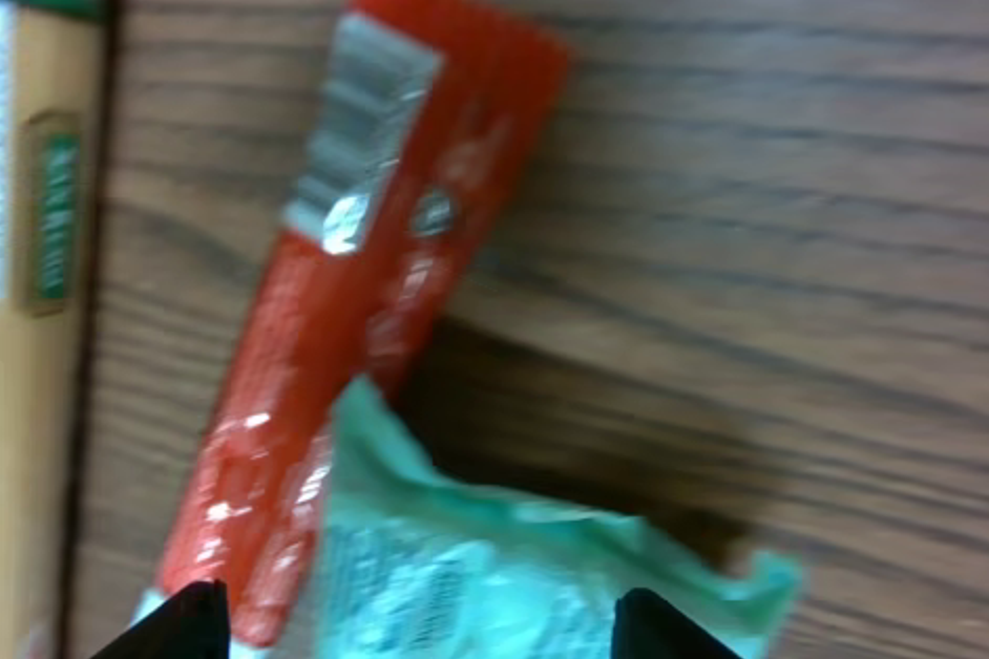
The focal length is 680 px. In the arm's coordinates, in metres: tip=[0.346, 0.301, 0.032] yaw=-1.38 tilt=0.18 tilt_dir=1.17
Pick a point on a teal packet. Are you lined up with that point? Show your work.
Teal packet: pixel (471, 574)
Spot straight below the gripper: (437, 570)
Gap right in the picture ≈ 0.006 m
Gap up in the picture ≈ 0.000 m
Picture right, in the arm's axes = (cos(yaw), sin(yaw)) = (cos(-1.38), sin(-1.38)) = (0.190, -0.982)
Picture up, in the arm's axes = (-sin(yaw), cos(yaw)) = (0.982, 0.190)
Move = gap right × picture right + gap up × picture up = 0.006 × (0.190, -0.982) + 0.000 × (0.982, 0.190) = (0.001, -0.006) m
Goal = tip + move = (0.346, 0.301) + (0.001, -0.006) = (0.347, 0.295) m
Distance to move = √(0.001² + (-0.006)²) = 0.006 m
Lined up (within 0.02 m)? 0.006 < 0.02, so yes
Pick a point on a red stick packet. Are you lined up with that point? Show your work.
Red stick packet: pixel (444, 80)
Spot straight below the gripper: (437, 570)
Gap right in the picture ≈ -0.001 m
Gap up in the picture ≈ 0.072 m
Picture right, in the arm's axes = (cos(yaw), sin(yaw)) = (cos(-1.38), sin(-1.38)) = (0.190, -0.982)
Picture up, in the arm's axes = (-sin(yaw), cos(yaw)) = (0.982, 0.190)
Move = gap right × picture right + gap up × picture up = -0.001 × (0.190, -0.982) + 0.072 × (0.982, 0.190) = (0.071, 0.015) m
Goal = tip + move = (0.346, 0.301) + (0.071, 0.015) = (0.417, 0.316) m
Distance to move = √(0.071² + 0.015²) = 0.073 m
Lined up (within 0.02 m)? 0.073 ≥ 0.02, so no
